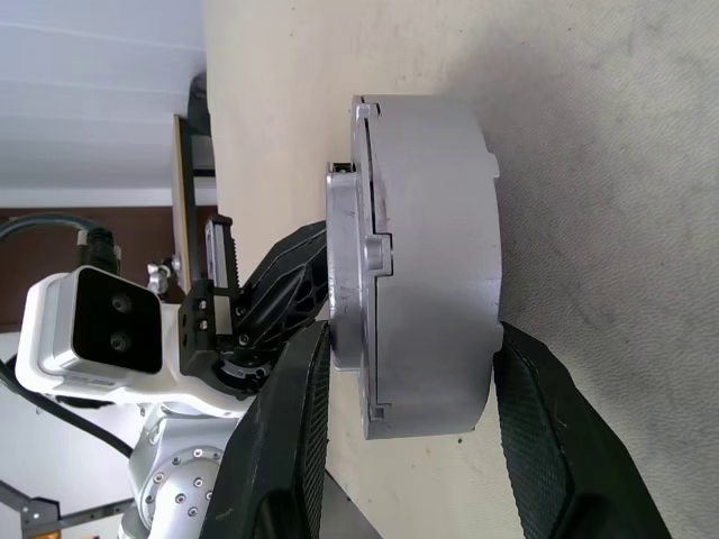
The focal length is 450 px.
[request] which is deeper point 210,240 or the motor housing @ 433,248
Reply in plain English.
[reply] Point 210,240 is farther.
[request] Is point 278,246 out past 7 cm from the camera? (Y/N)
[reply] Y
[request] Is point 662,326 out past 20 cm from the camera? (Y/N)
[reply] N
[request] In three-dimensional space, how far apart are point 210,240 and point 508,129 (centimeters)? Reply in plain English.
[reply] About 13.6 cm.
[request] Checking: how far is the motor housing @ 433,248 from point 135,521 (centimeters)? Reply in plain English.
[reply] Looks like 25.8 cm.
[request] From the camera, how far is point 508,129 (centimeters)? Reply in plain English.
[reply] Looks like 12.5 cm.
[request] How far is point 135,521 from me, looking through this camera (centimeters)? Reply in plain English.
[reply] It's 24.4 cm away.
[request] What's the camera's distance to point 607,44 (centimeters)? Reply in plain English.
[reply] 9.7 cm.
